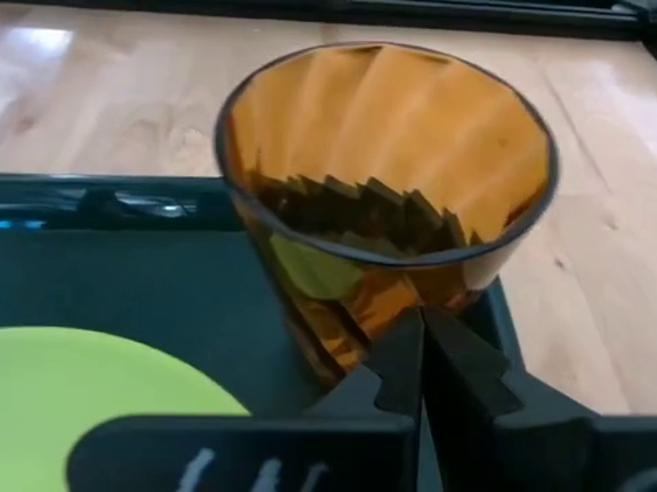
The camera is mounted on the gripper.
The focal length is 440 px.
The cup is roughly 8.4 cm across.
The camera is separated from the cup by 15.0 cm.
